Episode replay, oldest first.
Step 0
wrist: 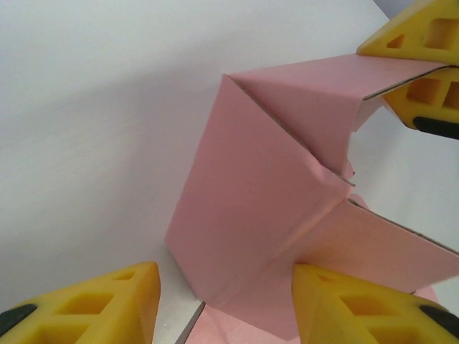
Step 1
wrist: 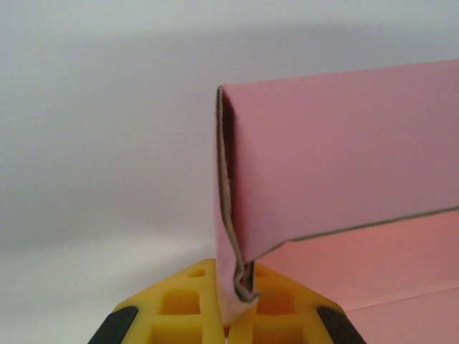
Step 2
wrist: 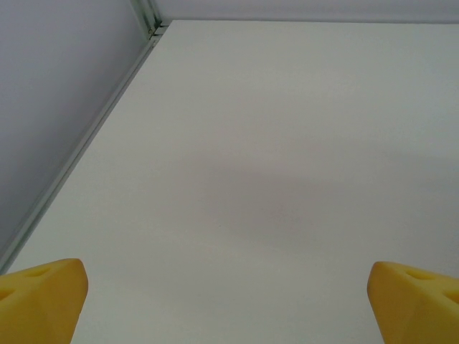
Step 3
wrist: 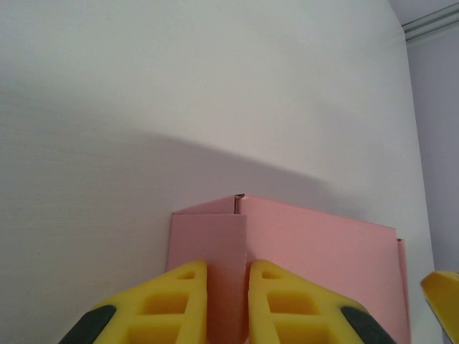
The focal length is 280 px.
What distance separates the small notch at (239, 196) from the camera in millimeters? 92
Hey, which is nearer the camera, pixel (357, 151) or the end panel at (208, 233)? end panel at (208, 233)
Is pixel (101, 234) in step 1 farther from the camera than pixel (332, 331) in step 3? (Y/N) Y.
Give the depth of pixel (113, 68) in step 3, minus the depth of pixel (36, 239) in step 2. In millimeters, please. -241
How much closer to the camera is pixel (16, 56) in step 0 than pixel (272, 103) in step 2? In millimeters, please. 235
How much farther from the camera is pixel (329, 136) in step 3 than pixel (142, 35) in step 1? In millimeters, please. 46
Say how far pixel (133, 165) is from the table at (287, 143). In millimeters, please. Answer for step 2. 205
